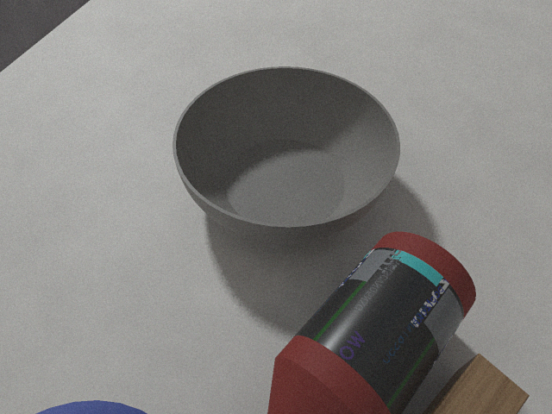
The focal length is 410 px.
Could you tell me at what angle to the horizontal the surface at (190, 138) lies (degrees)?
73
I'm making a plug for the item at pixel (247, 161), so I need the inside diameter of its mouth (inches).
6
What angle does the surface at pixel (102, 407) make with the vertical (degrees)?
26
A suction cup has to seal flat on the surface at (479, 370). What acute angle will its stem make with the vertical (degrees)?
0
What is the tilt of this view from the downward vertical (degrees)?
37
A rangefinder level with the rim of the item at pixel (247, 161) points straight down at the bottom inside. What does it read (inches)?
2
